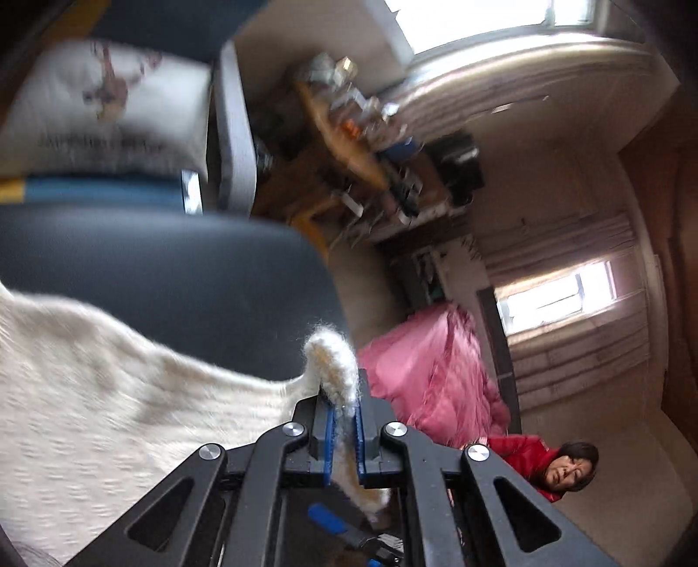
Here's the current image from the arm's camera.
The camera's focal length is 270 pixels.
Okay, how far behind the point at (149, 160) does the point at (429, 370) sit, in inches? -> 30.9
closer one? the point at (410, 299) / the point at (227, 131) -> point at (227, 131)
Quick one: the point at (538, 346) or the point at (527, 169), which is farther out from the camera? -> point at (538, 346)
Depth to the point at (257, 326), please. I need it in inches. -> 13.4
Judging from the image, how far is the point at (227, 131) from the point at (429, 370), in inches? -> 45.2
